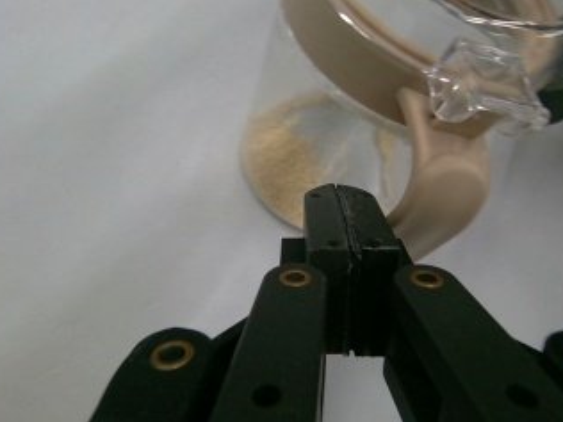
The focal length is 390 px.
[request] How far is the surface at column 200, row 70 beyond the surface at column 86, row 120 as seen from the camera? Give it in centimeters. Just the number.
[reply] 3
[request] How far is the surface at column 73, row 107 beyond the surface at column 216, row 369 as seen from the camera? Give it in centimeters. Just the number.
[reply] 11
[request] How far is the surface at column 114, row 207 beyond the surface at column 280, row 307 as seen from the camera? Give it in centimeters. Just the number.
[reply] 9
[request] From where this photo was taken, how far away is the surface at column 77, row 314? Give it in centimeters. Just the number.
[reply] 13
